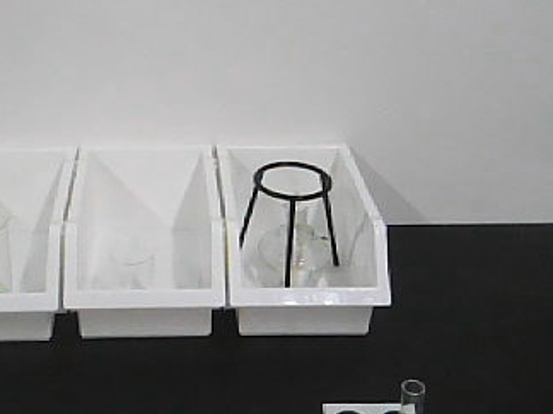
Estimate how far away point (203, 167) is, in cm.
97.0
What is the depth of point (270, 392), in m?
0.77
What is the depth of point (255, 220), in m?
1.00
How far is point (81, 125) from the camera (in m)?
0.97
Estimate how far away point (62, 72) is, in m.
0.94
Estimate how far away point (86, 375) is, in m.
0.80
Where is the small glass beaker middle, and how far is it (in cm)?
(127, 270), 91.7 cm
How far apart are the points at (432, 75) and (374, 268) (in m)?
0.26
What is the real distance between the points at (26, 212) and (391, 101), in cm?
44.4
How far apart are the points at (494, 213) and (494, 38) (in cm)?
22.5
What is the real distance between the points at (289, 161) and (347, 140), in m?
0.07
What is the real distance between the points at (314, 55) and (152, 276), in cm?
30.5
